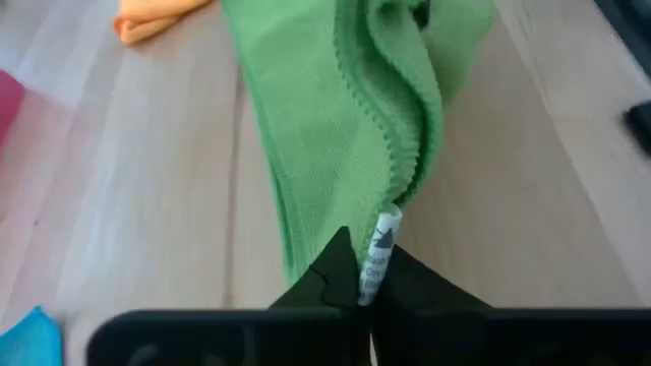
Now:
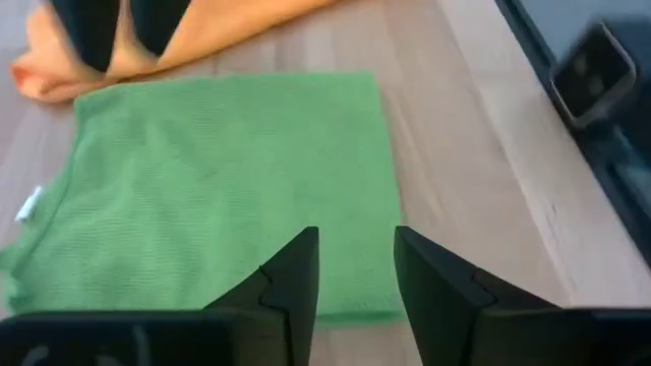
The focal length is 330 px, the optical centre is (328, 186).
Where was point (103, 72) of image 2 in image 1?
moved
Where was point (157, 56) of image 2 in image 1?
moved
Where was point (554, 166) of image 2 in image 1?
out of view
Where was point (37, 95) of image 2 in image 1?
[128, 37]
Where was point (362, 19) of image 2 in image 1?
out of view
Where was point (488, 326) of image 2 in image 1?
on the gripper
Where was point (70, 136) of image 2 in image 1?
[151, 60]
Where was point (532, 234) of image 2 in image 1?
[502, 38]
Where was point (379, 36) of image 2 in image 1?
out of view
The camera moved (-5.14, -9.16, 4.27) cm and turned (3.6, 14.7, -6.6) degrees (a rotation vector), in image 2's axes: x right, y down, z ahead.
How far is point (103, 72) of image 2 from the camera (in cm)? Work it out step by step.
Match in image 1: it moved, so can't triangulate
Estimated depth ≈ 14.0 cm
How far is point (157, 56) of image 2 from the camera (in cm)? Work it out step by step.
Match in image 1: it moved, so can't triangulate
Estimated depth ≈ 14.2 cm
